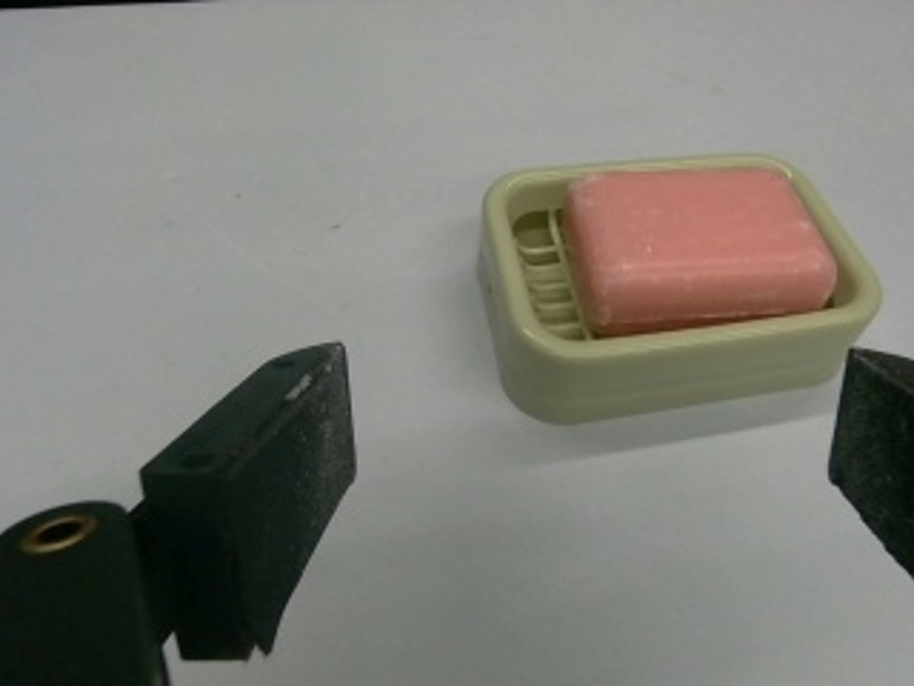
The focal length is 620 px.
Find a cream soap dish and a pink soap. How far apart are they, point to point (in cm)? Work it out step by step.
Cream soap dish: at (669, 364), depth ≈ 18.3 cm
Pink soap: at (698, 247), depth ≈ 18.5 cm
Gap across the image ≈ 3.6 cm
Depth gap = 18.5 - 18.3 = 0.2 cm
Distance = √(gap across the image² + depth gap²) = √(3.6² + 0.2²) = 3.6 cm
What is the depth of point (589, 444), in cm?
19.3
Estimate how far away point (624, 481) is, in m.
0.186
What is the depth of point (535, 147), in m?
0.280
